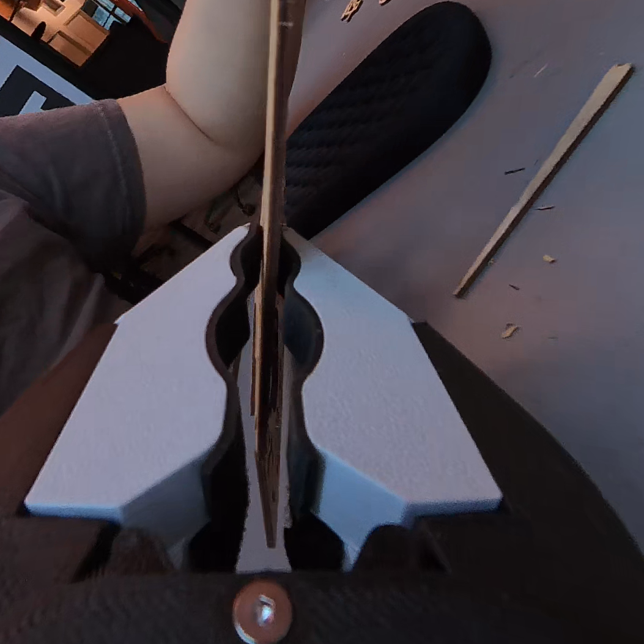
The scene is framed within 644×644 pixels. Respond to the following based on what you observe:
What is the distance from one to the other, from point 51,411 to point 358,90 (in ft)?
0.995

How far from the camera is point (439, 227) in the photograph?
0.226m

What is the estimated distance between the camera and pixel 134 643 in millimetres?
50

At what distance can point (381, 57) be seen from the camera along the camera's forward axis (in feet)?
1.029

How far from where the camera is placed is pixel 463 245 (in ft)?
0.686

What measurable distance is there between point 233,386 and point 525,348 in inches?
4.59

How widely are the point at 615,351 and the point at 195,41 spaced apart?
0.311m

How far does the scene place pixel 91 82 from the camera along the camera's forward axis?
0.713m

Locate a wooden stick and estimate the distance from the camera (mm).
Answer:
(543, 178), 189 mm

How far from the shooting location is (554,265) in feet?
0.569

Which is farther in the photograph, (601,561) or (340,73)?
(340,73)

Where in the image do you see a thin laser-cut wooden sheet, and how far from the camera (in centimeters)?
(276,191), 10.5 centimeters

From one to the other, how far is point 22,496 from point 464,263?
0.581ft

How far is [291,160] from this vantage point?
353 mm

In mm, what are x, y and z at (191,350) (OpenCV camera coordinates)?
(-24, 4, 88)

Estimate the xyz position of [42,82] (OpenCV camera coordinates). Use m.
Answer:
(-0.428, -0.368, 0.674)

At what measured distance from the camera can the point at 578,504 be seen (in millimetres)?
71
